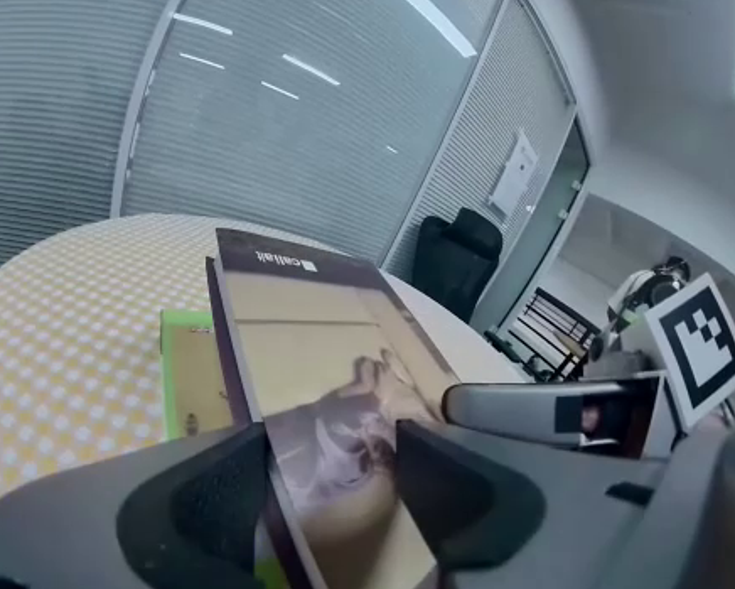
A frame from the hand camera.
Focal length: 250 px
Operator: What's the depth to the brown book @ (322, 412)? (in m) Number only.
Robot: 0.103
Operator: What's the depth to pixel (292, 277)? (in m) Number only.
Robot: 0.139
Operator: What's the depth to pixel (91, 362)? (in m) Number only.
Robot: 0.137
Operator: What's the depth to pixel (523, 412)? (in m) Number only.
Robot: 0.115
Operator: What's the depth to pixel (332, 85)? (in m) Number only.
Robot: 0.696
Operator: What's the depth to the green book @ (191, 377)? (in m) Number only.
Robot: 0.162
